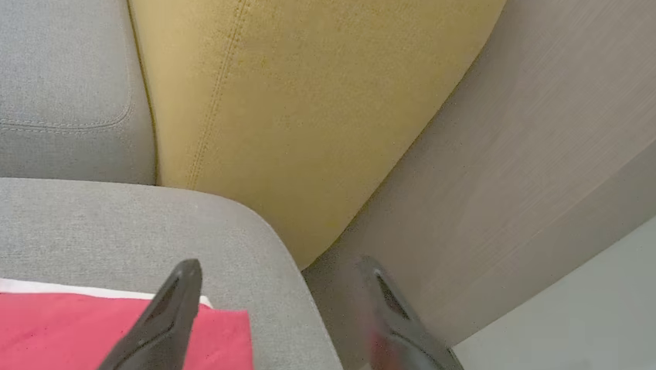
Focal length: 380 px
**hey which is further back, the surface at x=416, y=217 or the surface at x=62, y=229**
surface at x=416, y=217

**What's the camera's distance to the surface at x=145, y=37 (cm)? Just the number.**
54.9

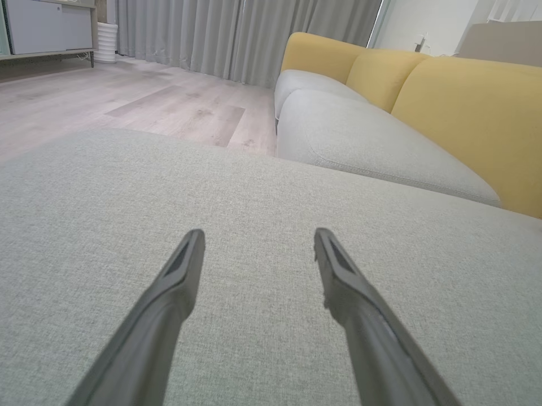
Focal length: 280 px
**hey which is further back, the surface at x=89, y=169 or the surface at x=173, y=22**
surface at x=173, y=22

**What's the camera's distance to the surface at x=335, y=351 (cm)? Just the number.**
19.2

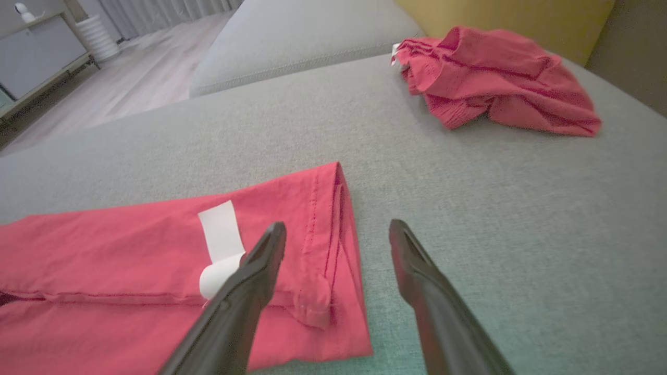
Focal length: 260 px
**hey which is further back, the surface at x=264, y=195 or the surface at x=494, y=142**
surface at x=494, y=142

**What's the camera's distance to the surface at x=251, y=14 (cm)? Just the number.**
78.7

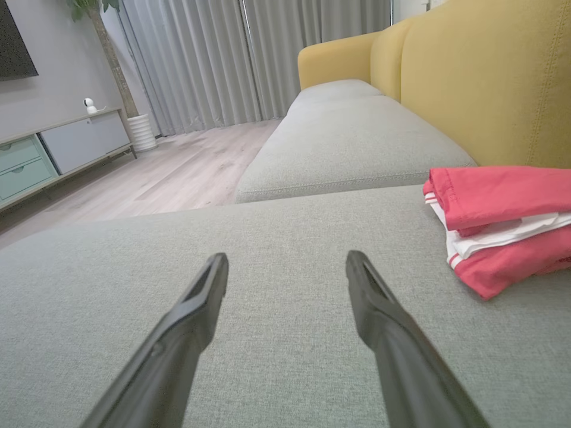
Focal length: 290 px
**hey which is further back, the surface at x=521, y=86 or the surface at x=426, y=41**
surface at x=426, y=41

**What's the camera's distance to the surface at x=220, y=140 (cm)? Just the number.**
313.7

